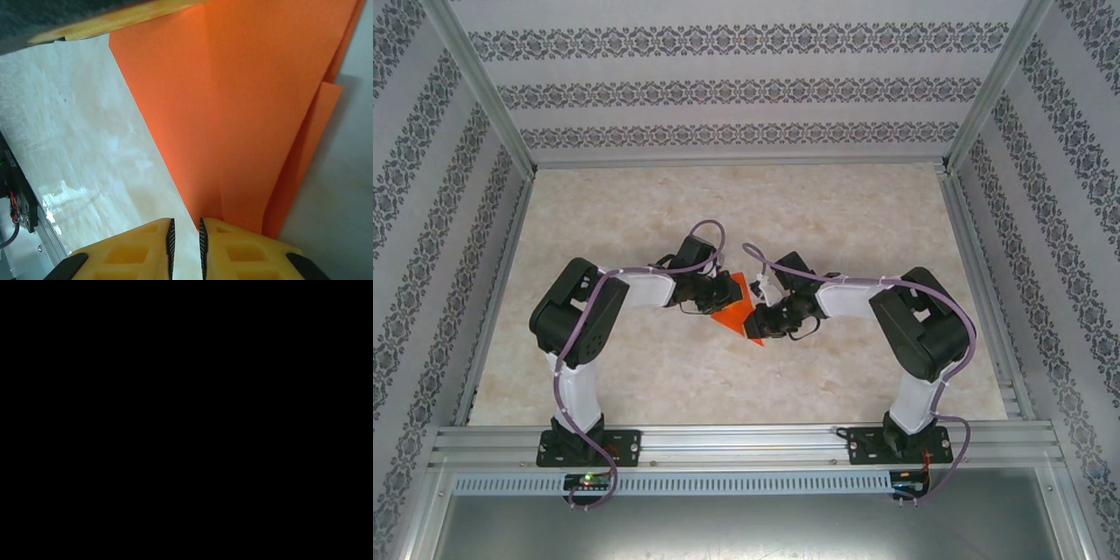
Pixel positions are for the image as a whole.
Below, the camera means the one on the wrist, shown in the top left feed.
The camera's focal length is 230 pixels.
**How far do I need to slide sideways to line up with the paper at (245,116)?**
Something like 0.018m right.

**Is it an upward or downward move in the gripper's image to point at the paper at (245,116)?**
Shift up, then it points at the paper at (245,116).

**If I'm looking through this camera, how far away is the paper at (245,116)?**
Looks like 0.074m.

